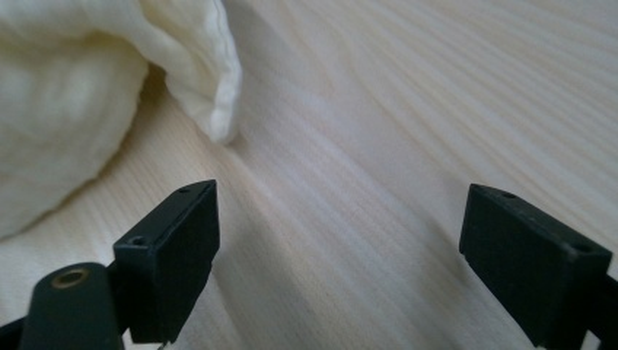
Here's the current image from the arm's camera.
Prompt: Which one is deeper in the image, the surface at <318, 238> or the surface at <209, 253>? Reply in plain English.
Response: Probably the surface at <318, 238>.

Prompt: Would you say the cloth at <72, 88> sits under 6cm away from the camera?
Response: No

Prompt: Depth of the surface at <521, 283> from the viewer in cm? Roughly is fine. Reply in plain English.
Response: About 7cm.

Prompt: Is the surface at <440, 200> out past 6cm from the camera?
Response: Yes

